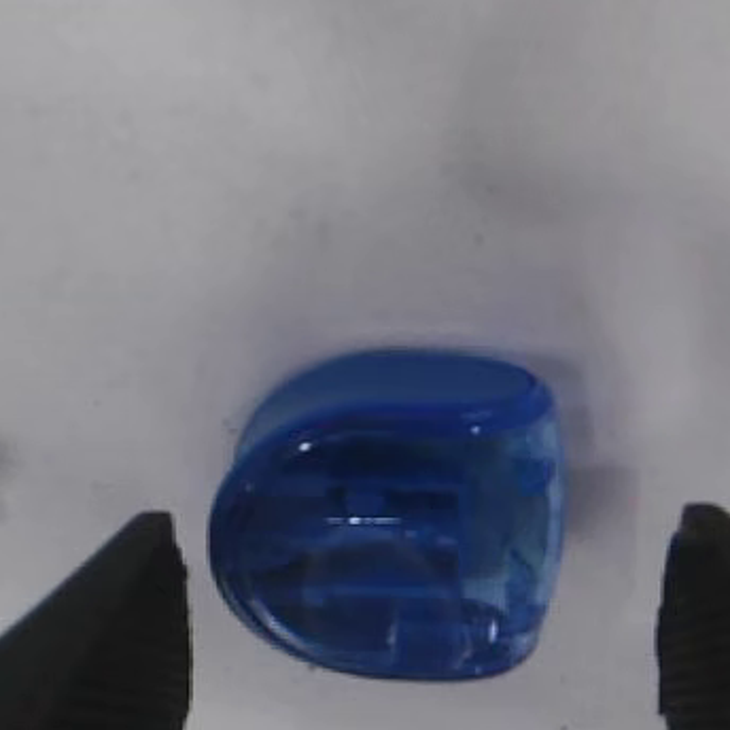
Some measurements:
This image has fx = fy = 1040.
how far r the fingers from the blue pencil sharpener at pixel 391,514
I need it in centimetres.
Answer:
0.6 cm
